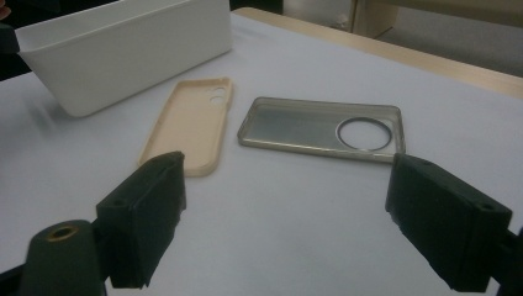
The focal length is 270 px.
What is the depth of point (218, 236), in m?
0.216
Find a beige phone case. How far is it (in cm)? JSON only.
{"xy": [190, 125], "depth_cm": 31.8}
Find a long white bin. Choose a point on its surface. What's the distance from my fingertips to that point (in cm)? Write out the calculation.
Where the fingertips would meet: at (282, 163), depth ~ 11.2 cm
Long white bin: at (126, 52), depth ~ 33.4 cm
Ahead = object depth - fingertip depth = 33.4 - 11.2 = 22.2 cm
Right of the fingertips ~ -17.8 cm
Down from the fingertips ~ -12.6 cm
Total distance = sqrt(ahead**2 + right**2 + down**2) = sqrt(22.2**2 + (-17.8)**2 + (-12.6)**2) = 31.1 cm
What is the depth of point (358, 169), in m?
0.253
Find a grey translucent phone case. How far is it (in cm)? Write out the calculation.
Pixel: (321, 128)
Edges: (244, 119), (404, 136)
Span in the image = sqrt((404 - 244)**2 + (136 - 119)**2) = 161 px
Real span ~ 17.4 cm
Distance from the camera = focal length * real span / span in the image = 270 * 17.4 / 161 = 29.2 cm
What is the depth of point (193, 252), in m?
0.208
